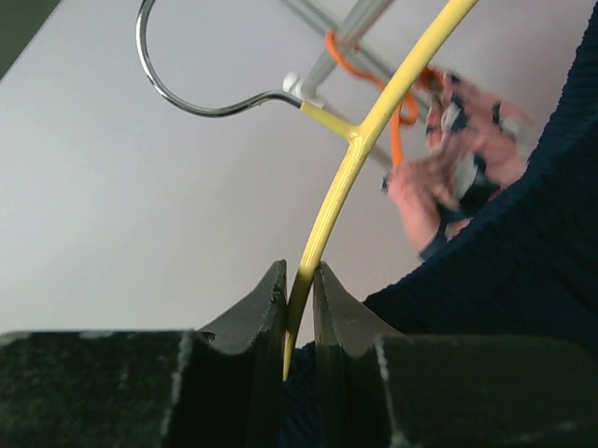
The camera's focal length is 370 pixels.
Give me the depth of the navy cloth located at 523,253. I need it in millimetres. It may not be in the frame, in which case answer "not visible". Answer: 159 millimeters.
